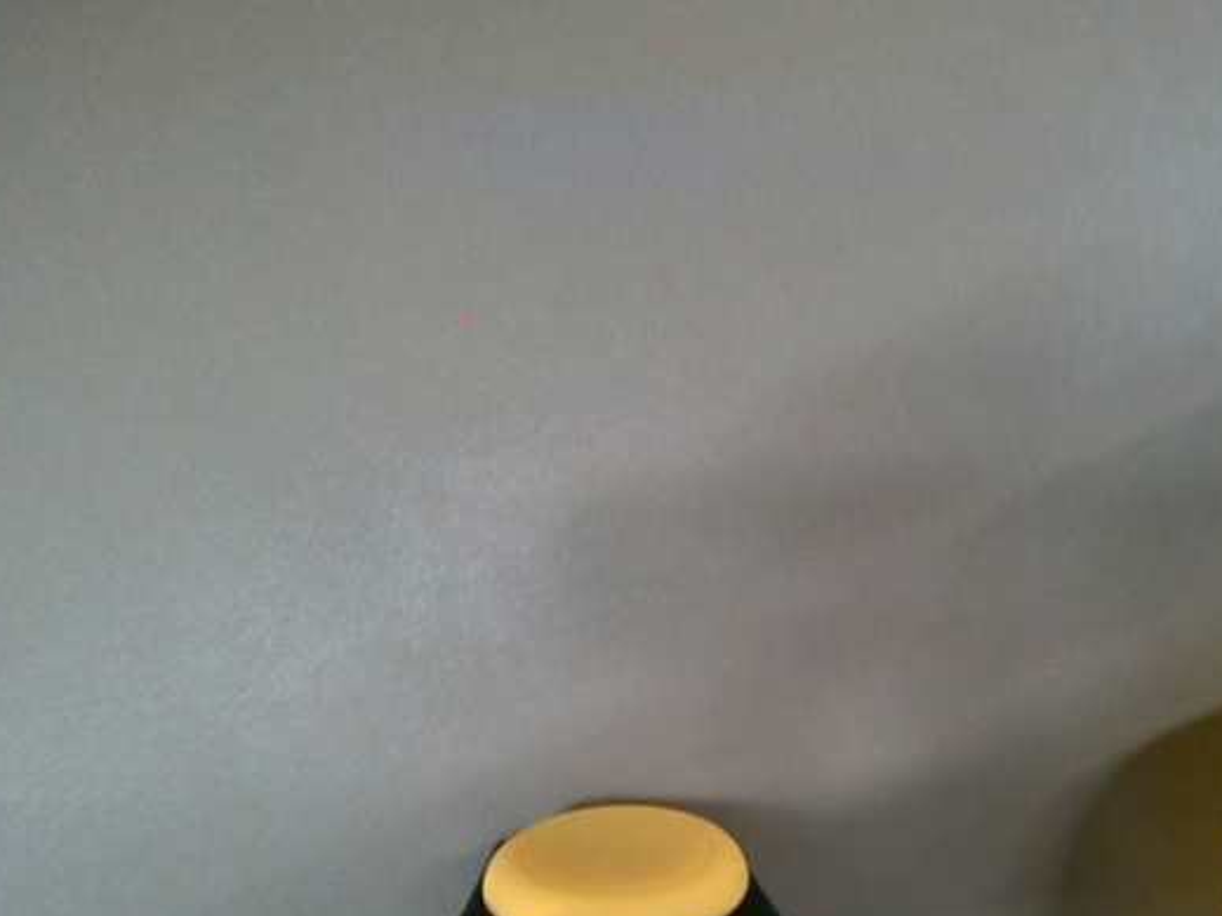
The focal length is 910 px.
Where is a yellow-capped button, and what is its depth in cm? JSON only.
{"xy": [615, 884], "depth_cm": 12.2}
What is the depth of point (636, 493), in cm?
15.3
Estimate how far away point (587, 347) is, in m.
0.153
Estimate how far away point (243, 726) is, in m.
0.162
